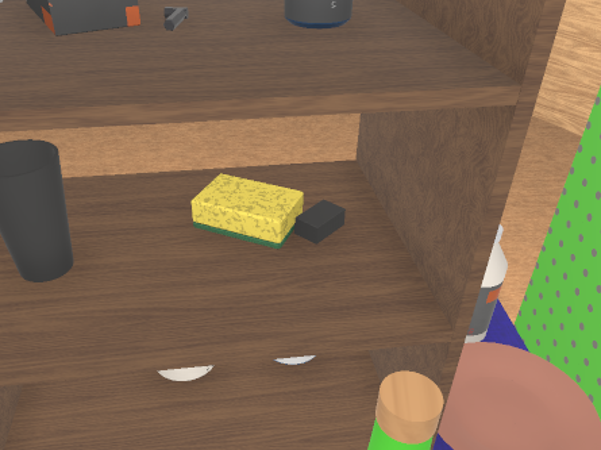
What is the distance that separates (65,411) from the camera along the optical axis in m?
0.577

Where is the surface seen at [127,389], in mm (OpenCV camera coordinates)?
(-199, 189, 606)

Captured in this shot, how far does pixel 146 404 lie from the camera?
590 mm

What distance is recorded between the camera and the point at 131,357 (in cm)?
39.3

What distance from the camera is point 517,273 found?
1.853 metres

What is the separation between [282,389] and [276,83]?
405mm

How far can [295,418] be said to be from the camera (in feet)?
1.921

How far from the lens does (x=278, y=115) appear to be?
303 mm

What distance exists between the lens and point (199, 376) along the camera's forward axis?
2.025 feet

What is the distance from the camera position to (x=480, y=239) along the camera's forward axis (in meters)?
0.381

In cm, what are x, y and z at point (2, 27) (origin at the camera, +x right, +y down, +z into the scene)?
(-23.0, -15.1, 40.6)

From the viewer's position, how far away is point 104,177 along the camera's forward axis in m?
0.615

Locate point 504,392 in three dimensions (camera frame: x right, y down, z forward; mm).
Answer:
(235, 195, 638)
